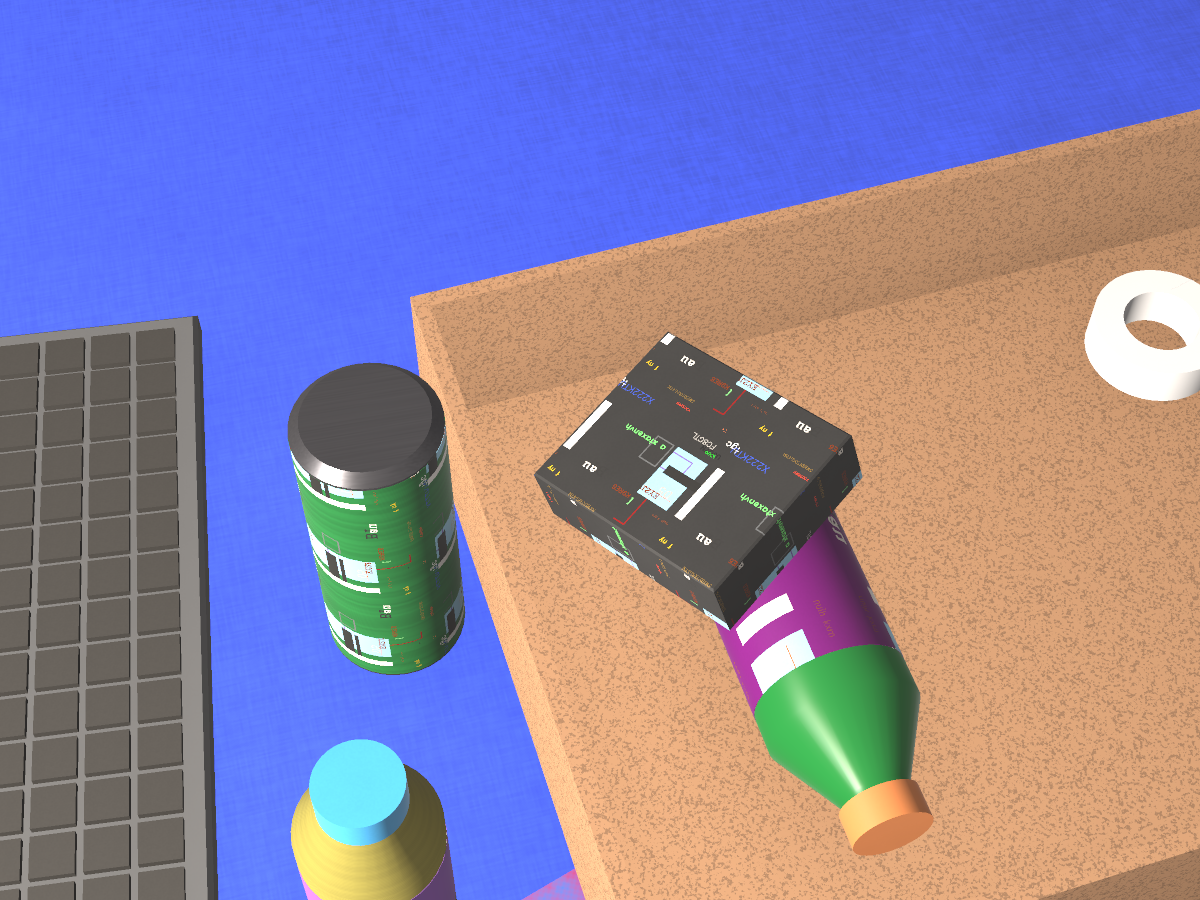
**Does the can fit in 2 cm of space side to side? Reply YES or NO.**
NO

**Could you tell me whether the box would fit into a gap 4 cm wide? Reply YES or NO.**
NO

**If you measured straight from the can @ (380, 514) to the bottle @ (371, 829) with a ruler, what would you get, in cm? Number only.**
11.0

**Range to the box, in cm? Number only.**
67.2

